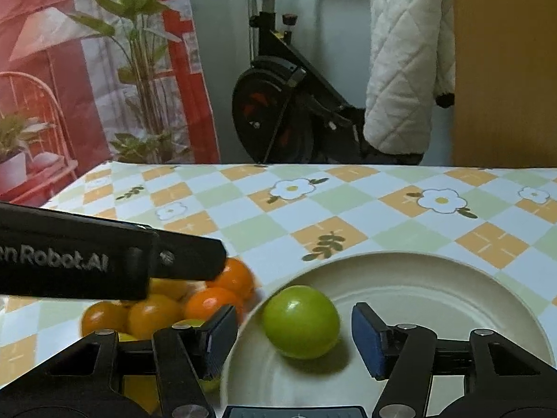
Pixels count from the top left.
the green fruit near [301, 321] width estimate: 4.3 centimetres
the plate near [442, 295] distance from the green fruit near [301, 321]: 11.1 centimetres
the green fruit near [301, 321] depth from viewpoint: 19.7 centimetres
